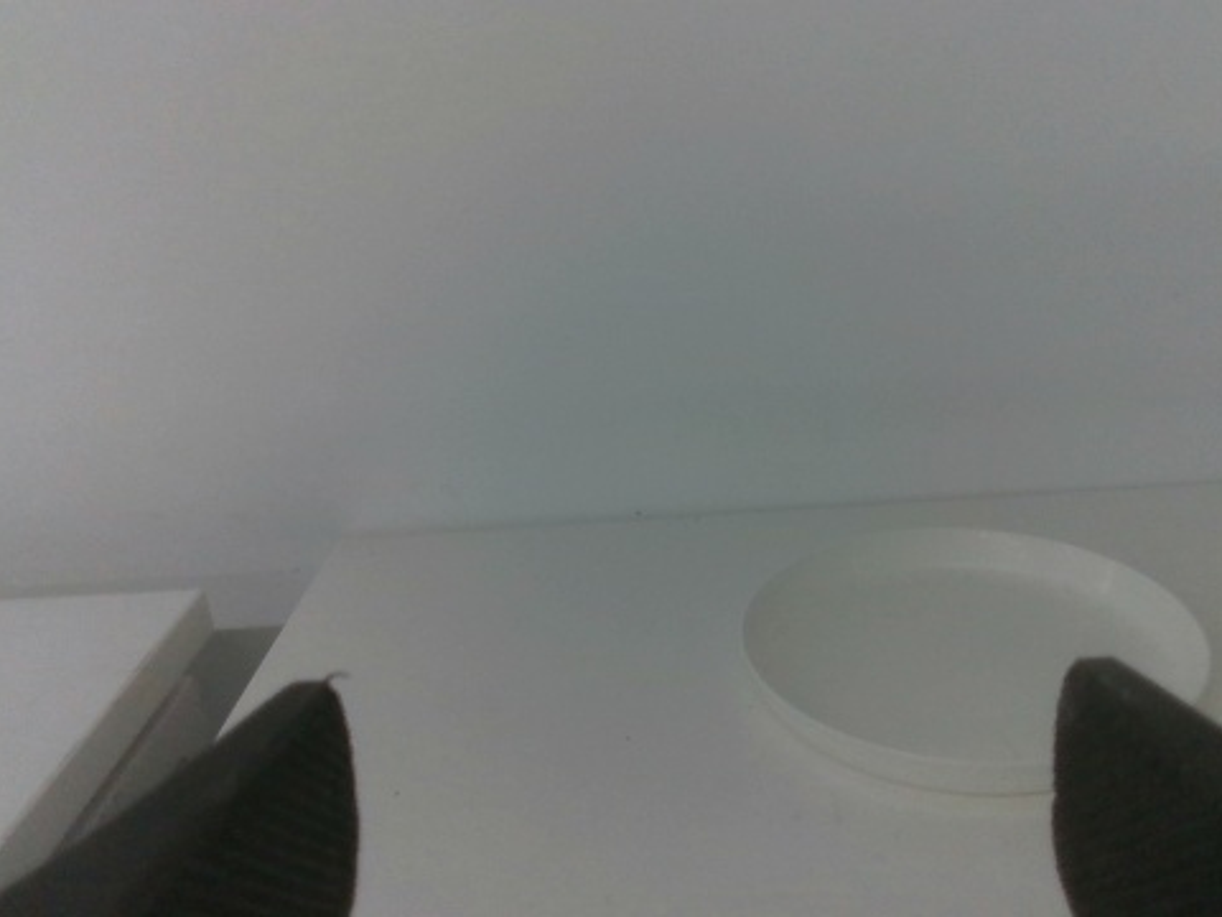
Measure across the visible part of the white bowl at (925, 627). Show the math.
Real span ≈ 17.9 cm
Opposite edges: (752, 662), (1207, 662)
Apparent span = 1207 − 752 = 455 px
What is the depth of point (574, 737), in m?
0.457
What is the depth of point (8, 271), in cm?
60.2
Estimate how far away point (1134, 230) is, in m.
0.596
